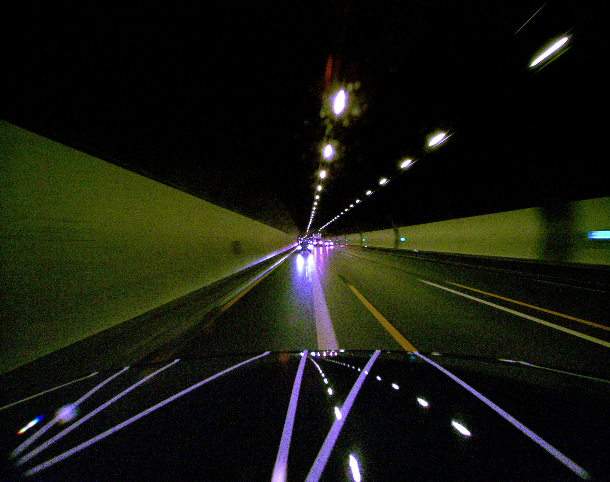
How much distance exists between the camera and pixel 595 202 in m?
9.61

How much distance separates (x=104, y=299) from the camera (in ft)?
12.7

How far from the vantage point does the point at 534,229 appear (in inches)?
486

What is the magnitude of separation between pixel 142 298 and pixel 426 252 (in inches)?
576

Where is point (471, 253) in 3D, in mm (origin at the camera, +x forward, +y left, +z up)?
(10037, -7751, -471)

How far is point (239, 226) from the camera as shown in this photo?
11735 mm

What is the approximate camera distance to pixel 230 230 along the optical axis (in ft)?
34.1

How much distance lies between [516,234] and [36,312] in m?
19.8

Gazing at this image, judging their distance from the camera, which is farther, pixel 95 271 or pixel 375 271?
pixel 375 271

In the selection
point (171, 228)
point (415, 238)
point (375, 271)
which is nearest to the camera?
point (171, 228)

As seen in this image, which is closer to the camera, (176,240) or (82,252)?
(82,252)

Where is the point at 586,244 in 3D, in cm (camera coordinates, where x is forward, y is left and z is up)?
(992, -1298, -6)

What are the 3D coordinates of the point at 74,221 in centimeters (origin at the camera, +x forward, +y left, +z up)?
(351, 380, 37)

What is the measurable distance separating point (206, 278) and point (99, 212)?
4.01 meters

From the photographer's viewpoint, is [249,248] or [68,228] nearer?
[68,228]

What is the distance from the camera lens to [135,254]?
15.5ft

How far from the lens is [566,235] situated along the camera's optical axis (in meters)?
10.8

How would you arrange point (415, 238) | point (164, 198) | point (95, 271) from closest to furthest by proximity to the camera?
point (95, 271)
point (164, 198)
point (415, 238)

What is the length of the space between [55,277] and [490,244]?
20596mm

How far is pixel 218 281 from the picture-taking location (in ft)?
27.4

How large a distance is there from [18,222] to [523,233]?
19.7 meters

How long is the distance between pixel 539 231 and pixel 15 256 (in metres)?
19.3

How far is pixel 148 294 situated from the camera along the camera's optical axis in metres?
4.84
